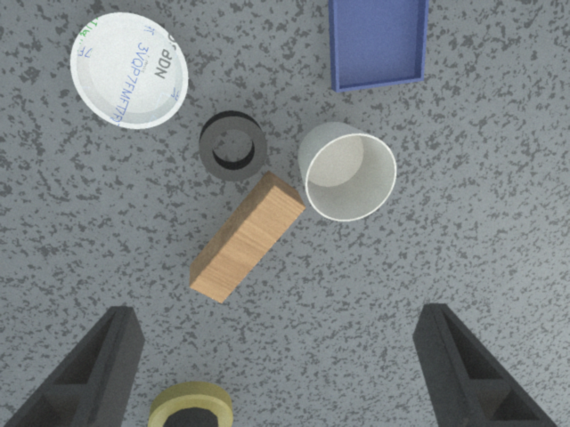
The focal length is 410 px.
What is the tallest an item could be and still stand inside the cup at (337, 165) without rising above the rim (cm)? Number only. 5.1
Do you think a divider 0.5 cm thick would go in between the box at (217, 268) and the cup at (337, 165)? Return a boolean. true
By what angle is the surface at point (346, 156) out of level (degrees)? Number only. 0
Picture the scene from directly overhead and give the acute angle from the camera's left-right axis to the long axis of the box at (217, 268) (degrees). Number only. 50
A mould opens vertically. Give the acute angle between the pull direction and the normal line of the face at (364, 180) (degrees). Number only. 84
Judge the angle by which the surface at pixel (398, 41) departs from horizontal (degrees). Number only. 0
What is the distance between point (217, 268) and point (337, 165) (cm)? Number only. 13.3
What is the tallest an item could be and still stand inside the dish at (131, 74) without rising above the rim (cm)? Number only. 1.0
